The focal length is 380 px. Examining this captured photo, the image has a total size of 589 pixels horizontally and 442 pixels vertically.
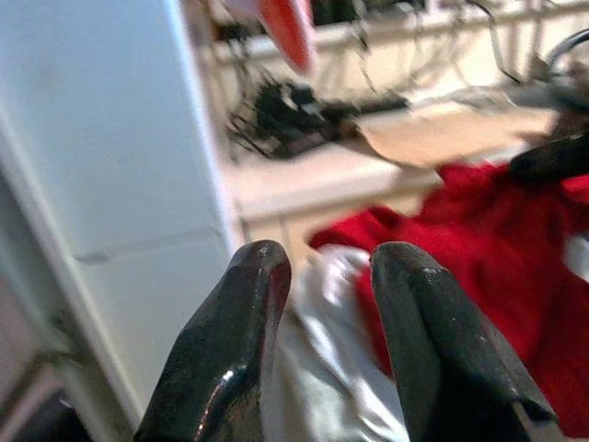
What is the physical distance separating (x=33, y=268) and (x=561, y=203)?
417 mm

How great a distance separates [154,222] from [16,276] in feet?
0.392

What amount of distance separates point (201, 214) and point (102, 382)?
0.745 feet

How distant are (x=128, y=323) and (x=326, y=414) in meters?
0.214

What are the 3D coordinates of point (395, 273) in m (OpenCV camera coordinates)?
(0.022, 0.012, 0.084)

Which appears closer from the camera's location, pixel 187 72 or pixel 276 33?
pixel 187 72

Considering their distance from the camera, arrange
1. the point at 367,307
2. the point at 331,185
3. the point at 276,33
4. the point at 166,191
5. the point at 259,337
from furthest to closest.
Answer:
the point at 331,185 → the point at 276,33 → the point at 166,191 → the point at 367,307 → the point at 259,337

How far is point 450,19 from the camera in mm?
981

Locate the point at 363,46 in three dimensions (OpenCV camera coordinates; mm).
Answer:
(168, -454, 969)

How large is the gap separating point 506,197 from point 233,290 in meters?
0.284

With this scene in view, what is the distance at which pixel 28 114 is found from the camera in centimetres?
26.7

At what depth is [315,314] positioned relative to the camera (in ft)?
0.906

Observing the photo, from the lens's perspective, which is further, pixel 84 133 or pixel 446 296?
pixel 84 133

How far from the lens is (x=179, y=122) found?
29.5 centimetres

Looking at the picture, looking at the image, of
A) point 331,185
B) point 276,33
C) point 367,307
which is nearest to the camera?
point 367,307

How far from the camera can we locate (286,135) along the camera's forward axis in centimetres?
79.2

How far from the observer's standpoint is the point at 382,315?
0.309ft

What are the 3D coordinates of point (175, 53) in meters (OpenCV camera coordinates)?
(-0.091, -0.124, 0.276)

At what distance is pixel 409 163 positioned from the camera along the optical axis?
2.132 ft

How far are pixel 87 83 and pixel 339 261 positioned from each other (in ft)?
0.736

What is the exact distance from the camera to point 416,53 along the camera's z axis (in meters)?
1.003

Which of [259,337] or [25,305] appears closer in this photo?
[259,337]

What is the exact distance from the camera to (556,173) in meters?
0.272
